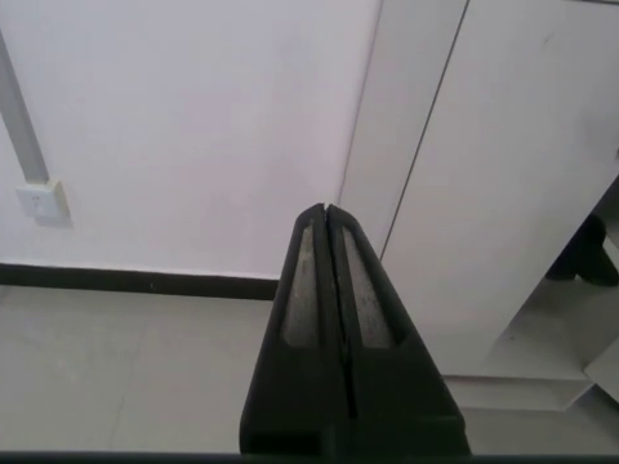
What depth would a depth sensor at the camera report for the spot at pixel (219,384)? -> 897 millimeters
does the spot at pixel (182,134) sit further than 1000 millimeters away from the lens
True or false? -> false
From the camera, how far is the spot at pixel (494,222)? -> 585 millimeters
